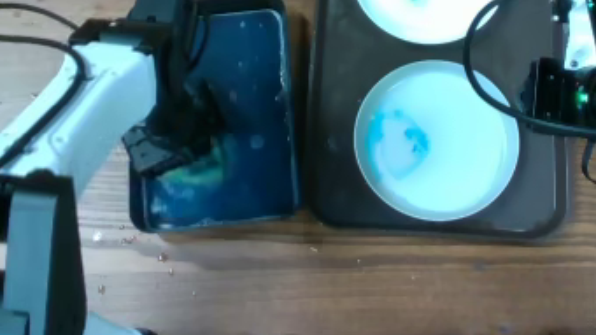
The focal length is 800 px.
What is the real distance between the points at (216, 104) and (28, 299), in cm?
38.4
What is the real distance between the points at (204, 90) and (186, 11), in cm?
10.4
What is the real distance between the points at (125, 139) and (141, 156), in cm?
2.6
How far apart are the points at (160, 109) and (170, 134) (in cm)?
5.5
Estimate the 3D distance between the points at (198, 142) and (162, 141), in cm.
4.2
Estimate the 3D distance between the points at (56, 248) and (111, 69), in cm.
17.7
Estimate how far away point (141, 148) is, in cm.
79.6
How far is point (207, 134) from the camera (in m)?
0.799
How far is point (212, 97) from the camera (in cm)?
81.5
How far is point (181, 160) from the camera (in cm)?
80.3
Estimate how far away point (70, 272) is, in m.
0.466
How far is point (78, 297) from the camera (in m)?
0.481
